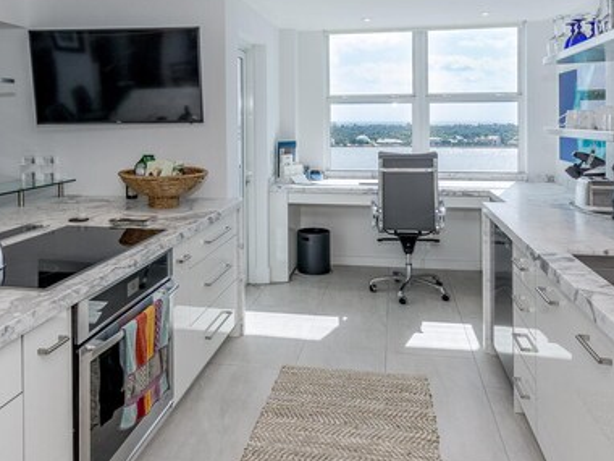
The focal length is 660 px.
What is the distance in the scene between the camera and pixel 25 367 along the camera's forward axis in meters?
1.63

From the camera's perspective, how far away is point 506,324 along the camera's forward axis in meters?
3.34

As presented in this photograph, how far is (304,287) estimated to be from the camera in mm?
5634

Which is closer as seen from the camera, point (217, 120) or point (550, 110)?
point (217, 120)

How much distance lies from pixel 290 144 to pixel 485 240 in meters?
2.63

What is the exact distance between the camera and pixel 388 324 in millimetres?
4605

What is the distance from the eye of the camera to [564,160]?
218 inches

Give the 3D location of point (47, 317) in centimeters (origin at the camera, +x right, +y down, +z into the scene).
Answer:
(-69, 23, 171)

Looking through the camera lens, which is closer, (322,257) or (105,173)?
(105,173)

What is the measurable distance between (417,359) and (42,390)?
2.56 m

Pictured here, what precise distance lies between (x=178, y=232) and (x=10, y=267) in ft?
3.01

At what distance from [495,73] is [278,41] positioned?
6.69ft

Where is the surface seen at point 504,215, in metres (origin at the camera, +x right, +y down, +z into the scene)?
(1.02, -0.07, 3.49)

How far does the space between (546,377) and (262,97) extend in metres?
3.71

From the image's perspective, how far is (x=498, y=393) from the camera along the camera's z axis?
336 cm

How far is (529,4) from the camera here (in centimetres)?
513

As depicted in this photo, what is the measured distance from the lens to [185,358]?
303 cm

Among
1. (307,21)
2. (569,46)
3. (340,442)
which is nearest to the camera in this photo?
(340,442)

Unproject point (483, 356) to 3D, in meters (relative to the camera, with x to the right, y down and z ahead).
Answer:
(1.04, 0.74, 3.91)

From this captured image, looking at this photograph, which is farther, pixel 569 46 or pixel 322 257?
pixel 322 257

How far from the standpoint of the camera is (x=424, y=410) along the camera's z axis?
3147mm

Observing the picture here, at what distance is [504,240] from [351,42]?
3.70 meters

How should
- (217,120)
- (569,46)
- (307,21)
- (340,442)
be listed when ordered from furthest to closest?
(307,21)
(217,120)
(569,46)
(340,442)
